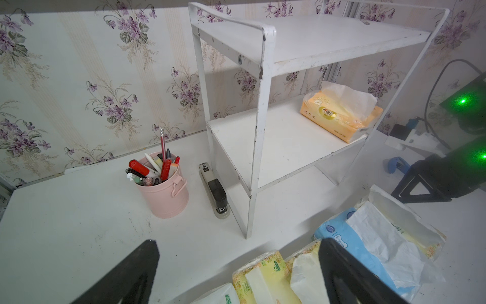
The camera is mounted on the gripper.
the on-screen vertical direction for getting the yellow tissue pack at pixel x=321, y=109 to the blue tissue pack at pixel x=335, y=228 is down
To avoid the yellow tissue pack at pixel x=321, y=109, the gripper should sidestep left.
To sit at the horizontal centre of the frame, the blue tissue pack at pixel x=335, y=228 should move left.
